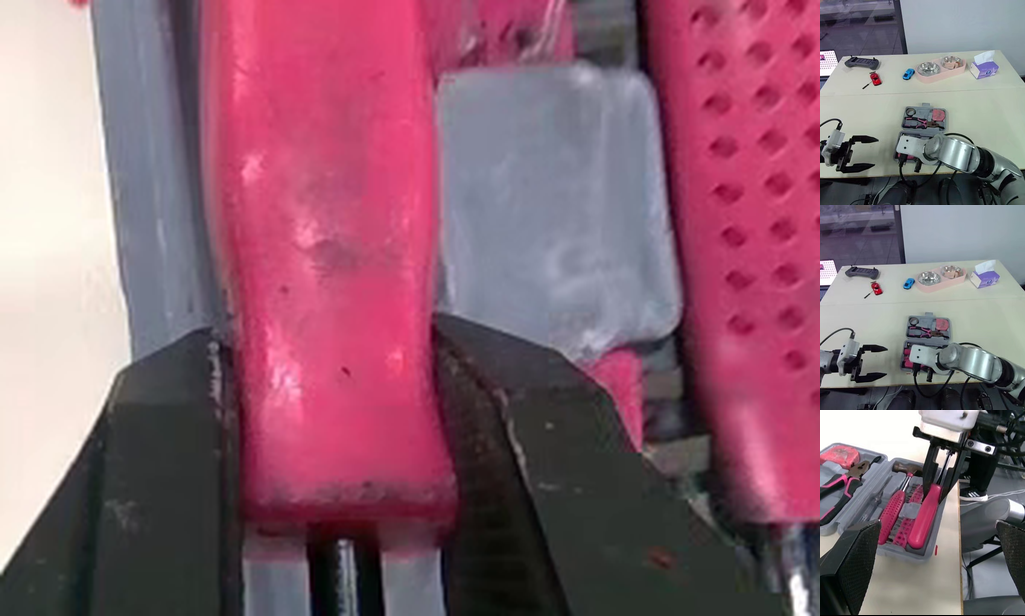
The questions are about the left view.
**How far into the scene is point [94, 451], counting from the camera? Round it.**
7 cm

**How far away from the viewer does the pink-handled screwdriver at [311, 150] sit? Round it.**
9 cm

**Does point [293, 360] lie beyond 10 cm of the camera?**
no

